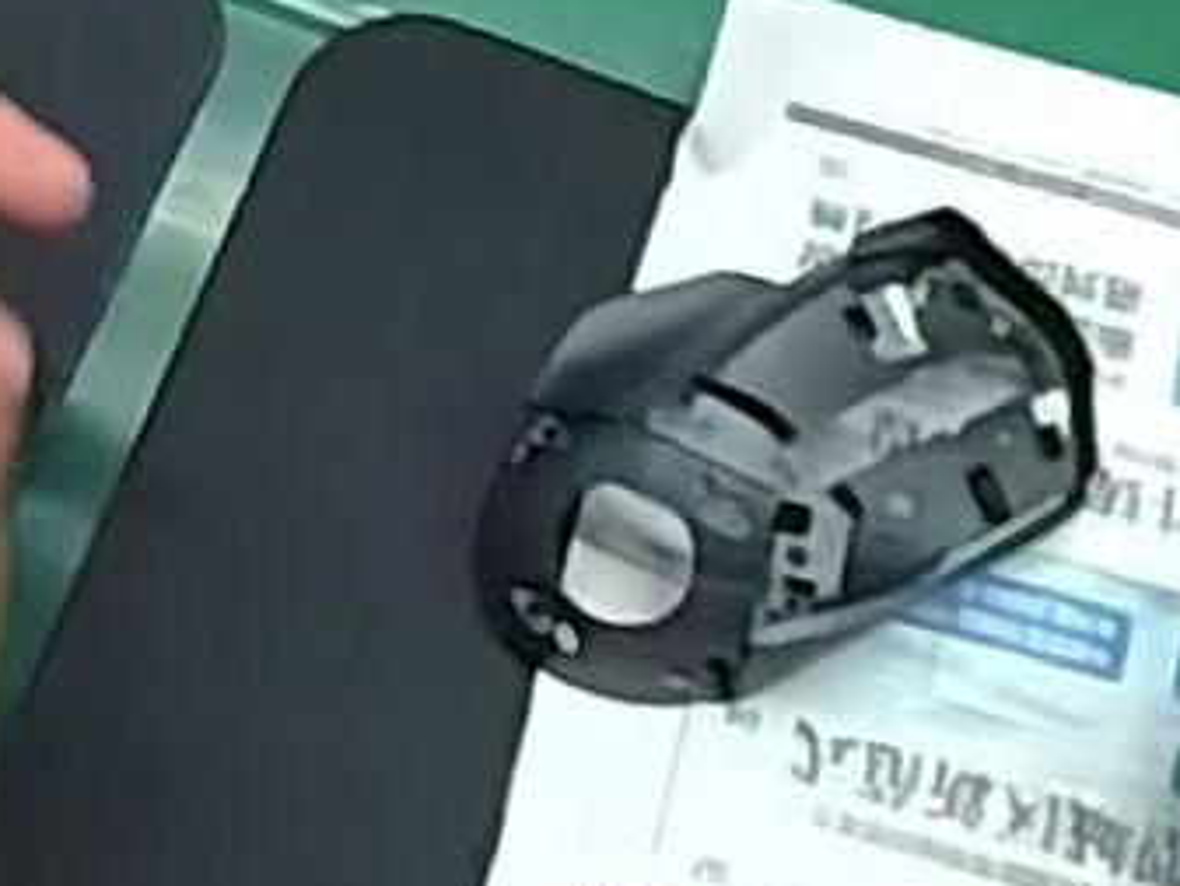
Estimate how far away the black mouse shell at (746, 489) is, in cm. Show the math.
Opposite edges: (482, 611), (1056, 300)
Real size ≈ 12.1 cm
Size in pixels = √((1056 - 482)² + (611 - 300)²) = 653 px
Focal length ≈ 2430 px
Depth = focal length × real size / size in pixels = 2430 × 12.1 / 653 = 45.0 cm
